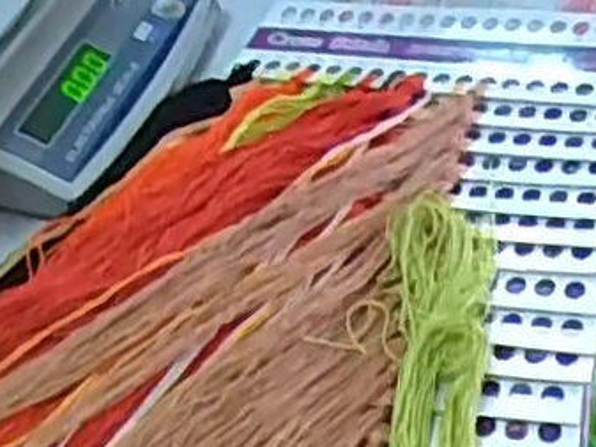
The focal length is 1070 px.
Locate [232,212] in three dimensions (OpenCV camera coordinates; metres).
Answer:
(-0.033, -0.006, 0.542)

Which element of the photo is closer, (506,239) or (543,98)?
(506,239)

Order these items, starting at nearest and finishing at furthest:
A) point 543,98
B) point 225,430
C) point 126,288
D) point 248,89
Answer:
point 225,430 < point 126,288 < point 543,98 < point 248,89

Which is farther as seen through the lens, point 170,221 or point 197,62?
point 197,62

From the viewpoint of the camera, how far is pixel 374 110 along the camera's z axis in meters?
0.59

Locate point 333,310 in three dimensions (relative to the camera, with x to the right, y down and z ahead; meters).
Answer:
(0.016, 0.040, 0.498)

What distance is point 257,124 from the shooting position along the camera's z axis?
604 mm

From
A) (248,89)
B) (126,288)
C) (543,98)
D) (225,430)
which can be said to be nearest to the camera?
(225,430)

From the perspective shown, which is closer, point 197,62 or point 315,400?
point 315,400

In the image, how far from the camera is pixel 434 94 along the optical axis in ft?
1.95

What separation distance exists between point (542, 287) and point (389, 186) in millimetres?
94

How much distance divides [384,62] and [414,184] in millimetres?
111

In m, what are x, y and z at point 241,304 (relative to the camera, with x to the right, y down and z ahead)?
(-0.027, 0.038, 0.507)

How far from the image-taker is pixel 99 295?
0.52 metres

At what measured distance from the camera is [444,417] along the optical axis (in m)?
0.46

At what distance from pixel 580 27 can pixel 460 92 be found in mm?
86

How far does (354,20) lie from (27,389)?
317 millimetres

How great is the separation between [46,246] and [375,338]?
18.7cm

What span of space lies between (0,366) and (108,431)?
6.7cm

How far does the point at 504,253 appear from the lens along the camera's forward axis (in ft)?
1.70

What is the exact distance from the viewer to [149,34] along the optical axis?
0.66 m

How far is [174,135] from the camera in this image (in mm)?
599

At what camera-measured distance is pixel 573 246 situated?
1.669ft
